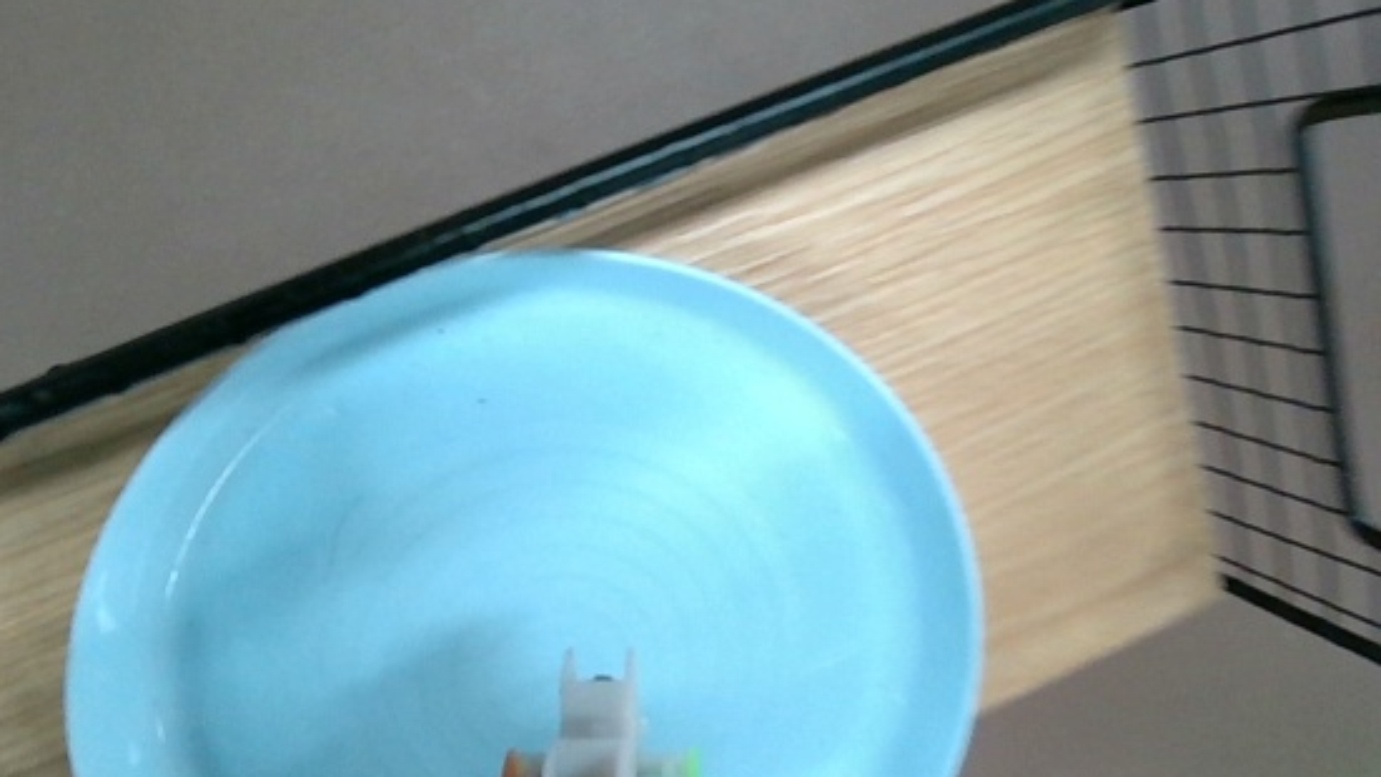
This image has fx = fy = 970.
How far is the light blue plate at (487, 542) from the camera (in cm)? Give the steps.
True size ≈ 21.5 cm
Edge pixels: (75, 624), (975, 569)
Size in the image = √((975 - 75)² + (624 - 569)²) = 902 px
Depth = focal length × true size / size in the image = 970 × 21.5 / 902 = 23.1 cm
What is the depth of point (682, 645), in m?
0.272
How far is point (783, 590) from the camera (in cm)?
27.2
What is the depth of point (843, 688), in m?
0.273
